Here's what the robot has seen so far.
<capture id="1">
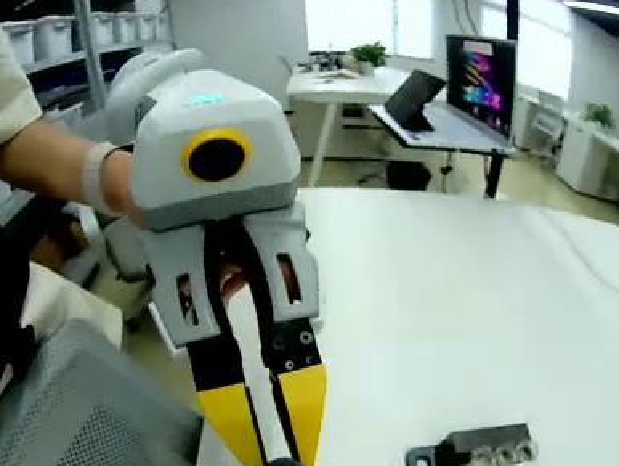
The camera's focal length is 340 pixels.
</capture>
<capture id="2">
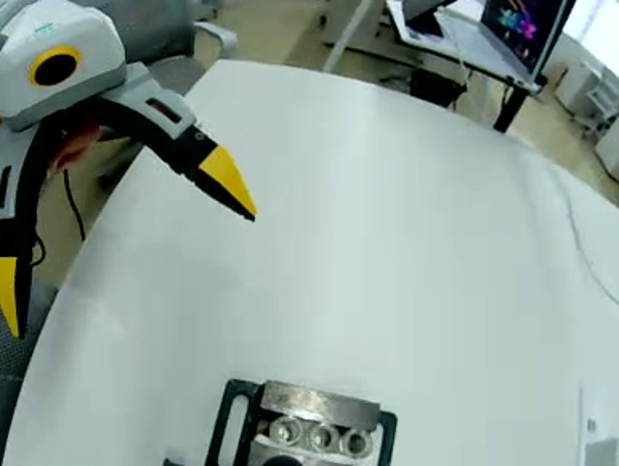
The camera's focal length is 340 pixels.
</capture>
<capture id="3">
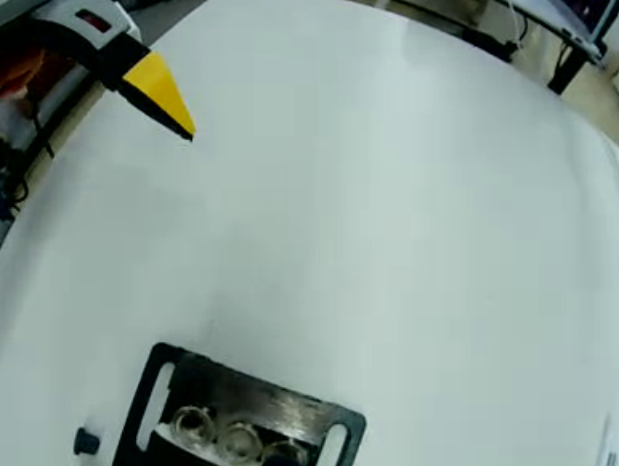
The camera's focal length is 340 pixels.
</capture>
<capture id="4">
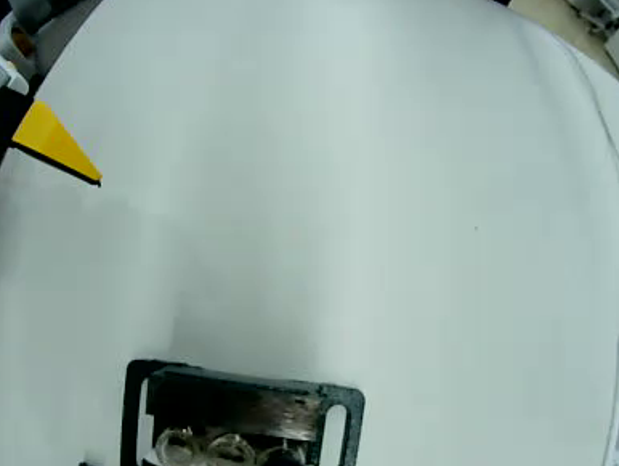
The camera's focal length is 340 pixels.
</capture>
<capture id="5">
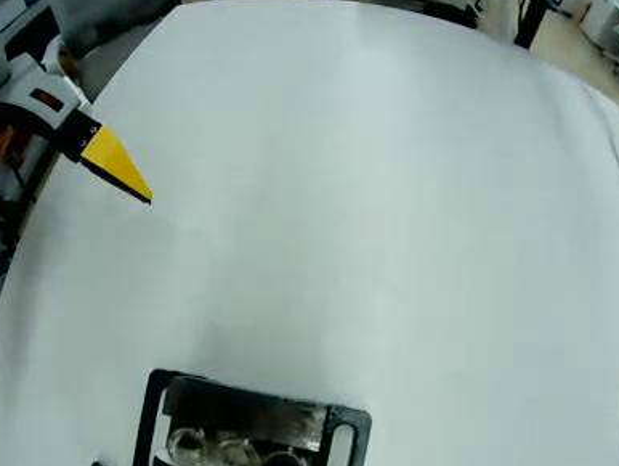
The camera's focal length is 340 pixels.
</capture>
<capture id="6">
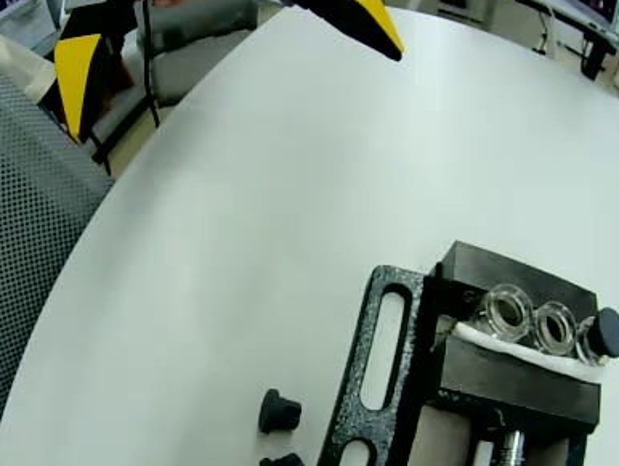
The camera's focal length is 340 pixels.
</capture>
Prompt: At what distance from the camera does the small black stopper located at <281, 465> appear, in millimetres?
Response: 107mm

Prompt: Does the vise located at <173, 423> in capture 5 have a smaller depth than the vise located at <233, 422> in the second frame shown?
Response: yep

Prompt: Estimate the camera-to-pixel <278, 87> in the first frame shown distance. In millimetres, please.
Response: 4036mm

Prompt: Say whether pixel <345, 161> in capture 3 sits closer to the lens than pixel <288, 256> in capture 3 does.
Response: nope

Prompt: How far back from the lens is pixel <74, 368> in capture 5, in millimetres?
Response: 179mm

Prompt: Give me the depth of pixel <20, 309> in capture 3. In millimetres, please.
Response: 180mm

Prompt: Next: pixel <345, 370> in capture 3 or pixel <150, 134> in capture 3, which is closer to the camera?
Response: pixel <345, 370> in capture 3

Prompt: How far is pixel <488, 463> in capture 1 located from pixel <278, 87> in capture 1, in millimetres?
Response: 4376mm

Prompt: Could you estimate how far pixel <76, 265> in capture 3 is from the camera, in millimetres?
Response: 200mm

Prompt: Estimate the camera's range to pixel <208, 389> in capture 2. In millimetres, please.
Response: 223mm

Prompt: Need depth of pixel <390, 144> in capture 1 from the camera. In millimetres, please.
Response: 3156mm

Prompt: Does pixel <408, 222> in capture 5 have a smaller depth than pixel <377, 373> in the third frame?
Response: nope

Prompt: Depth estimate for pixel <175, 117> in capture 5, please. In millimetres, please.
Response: 285mm

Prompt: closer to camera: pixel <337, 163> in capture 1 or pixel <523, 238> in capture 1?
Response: pixel <523, 238> in capture 1

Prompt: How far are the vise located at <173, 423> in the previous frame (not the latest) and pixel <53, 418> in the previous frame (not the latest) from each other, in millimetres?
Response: 124mm

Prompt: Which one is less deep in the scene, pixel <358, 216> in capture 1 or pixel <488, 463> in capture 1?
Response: pixel <488, 463> in capture 1

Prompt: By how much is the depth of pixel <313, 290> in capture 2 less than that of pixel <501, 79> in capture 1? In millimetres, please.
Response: 308mm

